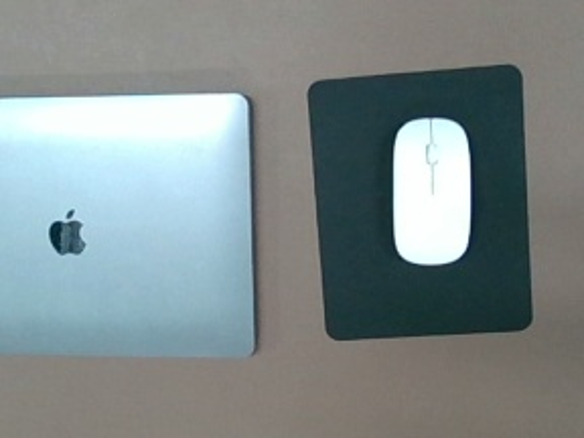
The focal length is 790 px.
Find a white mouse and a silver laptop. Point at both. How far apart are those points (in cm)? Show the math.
White mouse: at (434, 161), depth ≈ 59.5 cm
Silver laptop: at (63, 226), depth ≈ 63.9 cm
Gap in the image plane ≈ 29.8 cm
Depth gap = 63.9 − 59.5 = 4.4 cm
Straight-line distance = √(gap in the image plane² + depth gap²) = √(29.8² + 4.4²) = 30.1 cm
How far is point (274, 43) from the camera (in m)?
0.613
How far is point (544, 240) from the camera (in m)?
0.617
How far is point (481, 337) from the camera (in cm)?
63.2
